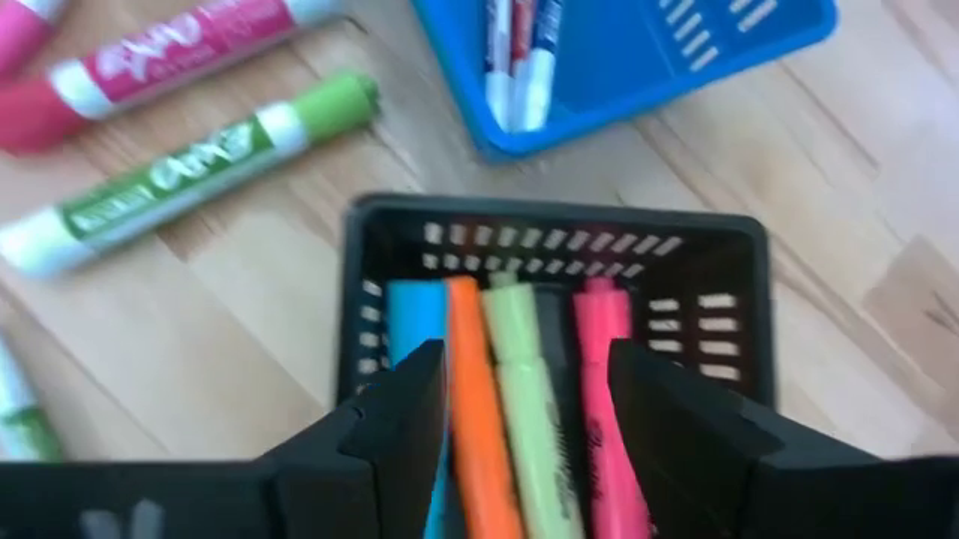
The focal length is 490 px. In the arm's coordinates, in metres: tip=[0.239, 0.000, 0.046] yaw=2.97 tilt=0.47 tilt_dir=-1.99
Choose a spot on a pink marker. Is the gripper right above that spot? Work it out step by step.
Pink marker: pixel (604, 321)
Where the gripper would land: (498, 346)
Error right in the picture ≈ 0.037 m
Error up in the picture ≈ 0.007 m
Picture right, in the arm's axes = (cos(yaw), sin(yaw)) = (cos(2.97), sin(2.97)) = (-0.985, 0.171)
Picture up, in the arm's axes = (-sin(yaw), cos(yaw)) = (-0.171, -0.985)
Move = error right × picture right + error up × picture up = 0.037 × (-0.985, 0.171) + 0.007 × (-0.171, -0.985) = (-0.038, -0.001) m
Target = tip + move = (0.239, 0.000) + (-0.038, -0.001) = (0.201, -0.001) m
Length of the move = √((-0.038)² + (-0.001)²) = 0.038 m
Lined up (within 0.02 m)? 0.038 ≥ 0.02, so no
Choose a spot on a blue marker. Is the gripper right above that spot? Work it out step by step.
Blue marker: pixel (414, 297)
Where the gripper would land: (498, 346)
Error right in the picture ≈ -0.026 m
Error up in the picture ≈ 0.014 m
Picture right, in the arm's axes = (cos(yaw), sin(yaw)) = (cos(2.97), sin(2.97)) = (-0.985, 0.171)
Picture up, in the arm's axes = (-sin(yaw), cos(yaw)) = (-0.171, -0.985)
Move = error right × picture right + error up × picture up = -0.026 × (-0.985, 0.171) + 0.014 × (-0.171, -0.985) = (0.023, -0.018) m
Target = tip + move = (0.239, 0.000) + (0.023, -0.018) = (0.262, -0.018) m
Length of the move = √(0.023² + (-0.018)²) = 0.029 m
Lined up (within 0.02 m)? 0.029 ≥ 0.02, so no
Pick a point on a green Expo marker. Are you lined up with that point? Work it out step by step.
Green Expo marker: pixel (57, 238)
Where the gripper would land: (498, 346)
Error right in the picture ≈ -0.133 m
Error up in the picture ≈ 0.032 m
Picture right, in the arm's axes = (cos(yaw), sin(yaw)) = (cos(2.97), sin(2.97)) = (-0.985, 0.171)
Picture up, in the arm's axes = (-sin(yaw), cos(yaw)) = (-0.171, -0.985)
Move = error right × picture right + error up × picture up = -0.133 × (-0.985, 0.171) + 0.032 × (-0.171, -0.985) = (0.126, -0.054) m
Target = tip + move = (0.239, 0.000) + (0.126, -0.054) = (0.365, -0.054) m
Length of the move = √(0.126² + (-0.054)²) = 0.137 m
Lined up (within 0.02 m)? 0.137 ≥ 0.02, so no
